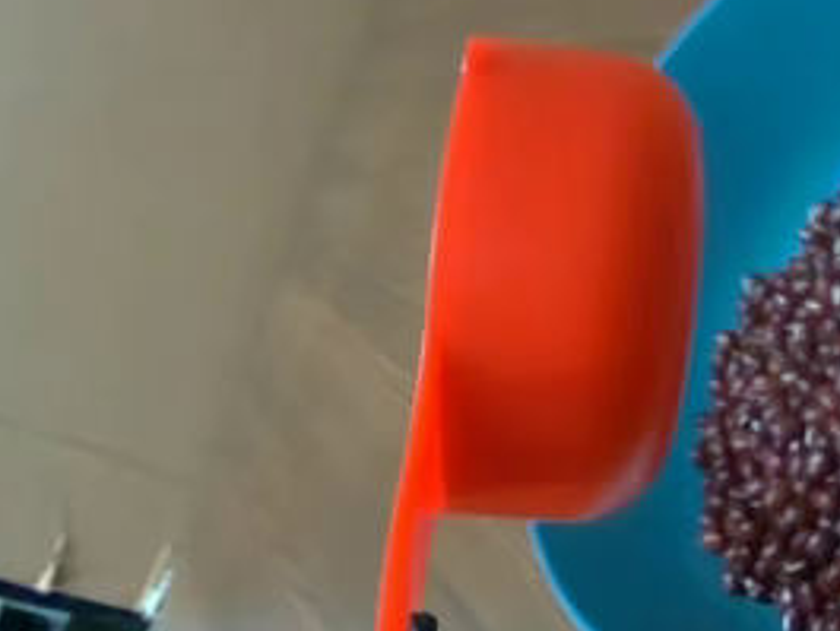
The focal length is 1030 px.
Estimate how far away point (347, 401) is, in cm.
71.3
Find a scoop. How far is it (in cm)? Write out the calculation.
Pixel: (562, 286)
Opposite edges: (420, 362), (680, 401)
Size in pixels = √((680 − 420)² + (401 − 362)²) = 263 px
Real size ≈ 3.1 cm
Distance = focal length × real size ÷ size in pixels = 1030 × 3.1 ÷ 263 = 12.1 cm
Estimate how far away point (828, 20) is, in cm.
24.4
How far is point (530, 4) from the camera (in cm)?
64.6
